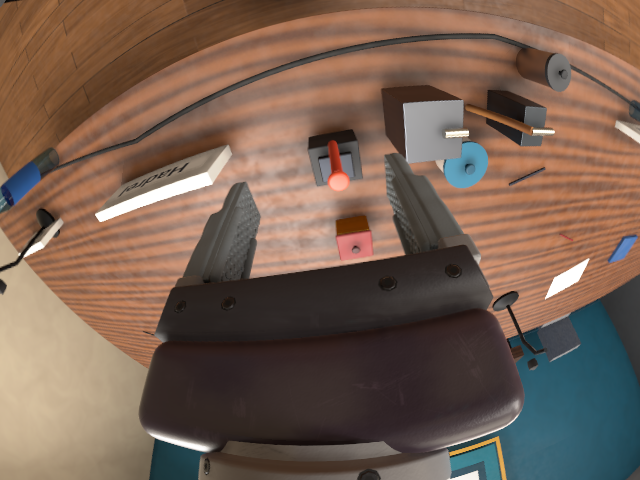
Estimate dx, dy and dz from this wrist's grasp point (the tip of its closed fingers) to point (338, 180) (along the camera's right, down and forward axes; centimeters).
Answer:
(2.5, -4.4, 16.9)

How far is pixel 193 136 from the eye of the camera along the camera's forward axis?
0.47 meters

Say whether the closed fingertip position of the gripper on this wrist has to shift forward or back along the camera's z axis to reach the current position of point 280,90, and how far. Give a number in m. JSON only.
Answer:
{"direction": "forward", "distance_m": 0.268}

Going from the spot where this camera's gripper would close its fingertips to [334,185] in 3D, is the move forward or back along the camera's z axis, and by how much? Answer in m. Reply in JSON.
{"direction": "forward", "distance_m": 0.174}

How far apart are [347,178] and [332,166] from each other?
1.64 inches

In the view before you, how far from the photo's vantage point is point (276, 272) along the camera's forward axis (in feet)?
2.47

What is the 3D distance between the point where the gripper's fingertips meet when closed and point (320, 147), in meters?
0.31

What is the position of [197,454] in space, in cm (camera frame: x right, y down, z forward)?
(-160.7, 281.3, 225.6)

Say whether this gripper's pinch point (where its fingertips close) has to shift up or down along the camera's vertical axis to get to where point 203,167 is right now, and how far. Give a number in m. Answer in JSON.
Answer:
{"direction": "up", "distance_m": 0.097}

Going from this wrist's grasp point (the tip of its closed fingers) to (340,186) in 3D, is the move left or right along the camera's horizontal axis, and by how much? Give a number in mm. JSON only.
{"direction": "right", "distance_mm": 28}

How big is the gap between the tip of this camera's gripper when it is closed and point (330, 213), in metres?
0.46

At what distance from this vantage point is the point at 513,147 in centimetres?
47.5

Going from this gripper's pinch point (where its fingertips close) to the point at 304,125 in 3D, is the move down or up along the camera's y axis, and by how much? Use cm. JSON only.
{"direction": "up", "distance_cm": 19.2}

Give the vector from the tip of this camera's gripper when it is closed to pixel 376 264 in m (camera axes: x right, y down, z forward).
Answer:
(0.016, 0.038, -0.083)

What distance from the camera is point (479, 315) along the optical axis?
48 millimetres

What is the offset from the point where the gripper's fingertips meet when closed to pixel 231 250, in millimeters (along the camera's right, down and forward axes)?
(-39, 37, -37)

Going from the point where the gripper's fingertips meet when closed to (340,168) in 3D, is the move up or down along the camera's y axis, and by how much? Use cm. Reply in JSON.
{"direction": "up", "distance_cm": 6.5}

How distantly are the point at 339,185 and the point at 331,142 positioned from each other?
131mm

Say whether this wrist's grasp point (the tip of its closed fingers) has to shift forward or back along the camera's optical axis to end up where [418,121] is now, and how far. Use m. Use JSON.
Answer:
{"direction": "forward", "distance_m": 0.179}
